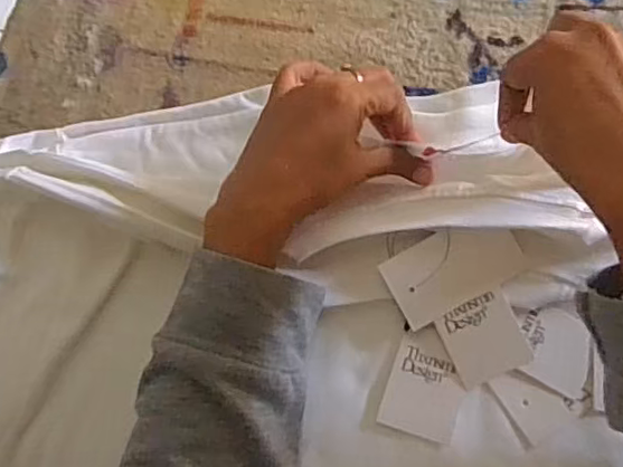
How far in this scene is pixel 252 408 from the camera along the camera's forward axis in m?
0.354

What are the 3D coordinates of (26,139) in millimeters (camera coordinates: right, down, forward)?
(-195, -65, 474)

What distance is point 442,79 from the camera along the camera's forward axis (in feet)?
1.584

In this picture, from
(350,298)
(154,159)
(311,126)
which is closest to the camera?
(311,126)

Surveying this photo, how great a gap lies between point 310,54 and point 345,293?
195 millimetres

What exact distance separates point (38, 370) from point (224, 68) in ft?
0.804

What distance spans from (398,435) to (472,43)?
285 millimetres

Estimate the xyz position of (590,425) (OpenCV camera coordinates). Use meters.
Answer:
(0.161, 0.111, 0.381)

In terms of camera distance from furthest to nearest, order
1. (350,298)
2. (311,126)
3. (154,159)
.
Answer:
1. (154,159)
2. (350,298)
3. (311,126)

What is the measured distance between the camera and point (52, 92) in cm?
51.1

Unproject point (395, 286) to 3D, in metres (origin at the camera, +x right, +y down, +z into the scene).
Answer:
(0.051, 0.032, 0.406)

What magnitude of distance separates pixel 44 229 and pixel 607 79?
34.6cm

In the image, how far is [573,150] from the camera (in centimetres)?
29.5

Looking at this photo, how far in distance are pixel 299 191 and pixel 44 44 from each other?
0.278m

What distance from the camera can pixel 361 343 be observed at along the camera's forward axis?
0.408 metres

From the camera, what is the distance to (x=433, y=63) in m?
0.489

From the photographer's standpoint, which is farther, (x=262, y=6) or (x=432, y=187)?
(x=262, y=6)

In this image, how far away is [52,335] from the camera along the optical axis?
42.8 cm

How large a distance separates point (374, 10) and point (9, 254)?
1.014ft

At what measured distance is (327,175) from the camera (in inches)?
14.79

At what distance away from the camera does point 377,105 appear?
39.0cm

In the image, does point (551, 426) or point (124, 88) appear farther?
point (124, 88)

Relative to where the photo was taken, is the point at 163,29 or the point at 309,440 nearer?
the point at 309,440
